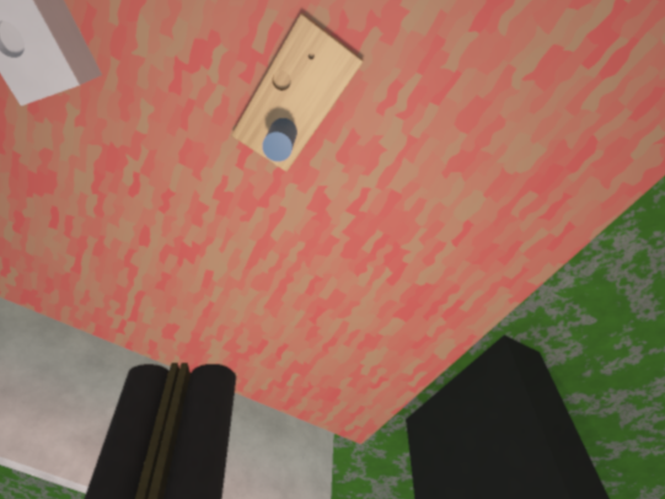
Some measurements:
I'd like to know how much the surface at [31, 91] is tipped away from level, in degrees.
0°
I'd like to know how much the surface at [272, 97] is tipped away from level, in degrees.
0°
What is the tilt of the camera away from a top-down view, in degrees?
33°
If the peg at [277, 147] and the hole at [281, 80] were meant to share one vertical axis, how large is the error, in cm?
4.2 cm
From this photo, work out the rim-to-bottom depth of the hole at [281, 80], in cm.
0.7 cm
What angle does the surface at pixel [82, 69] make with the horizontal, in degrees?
90°
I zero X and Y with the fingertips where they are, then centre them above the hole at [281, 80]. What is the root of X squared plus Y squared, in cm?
1.8 cm
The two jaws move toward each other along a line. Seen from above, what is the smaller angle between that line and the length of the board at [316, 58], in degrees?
57°
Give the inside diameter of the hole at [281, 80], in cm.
1.6 cm
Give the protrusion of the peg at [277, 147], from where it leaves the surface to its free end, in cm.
3.8 cm
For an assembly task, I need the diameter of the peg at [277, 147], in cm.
2.4 cm
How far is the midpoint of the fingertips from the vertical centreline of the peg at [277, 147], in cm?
3.6 cm
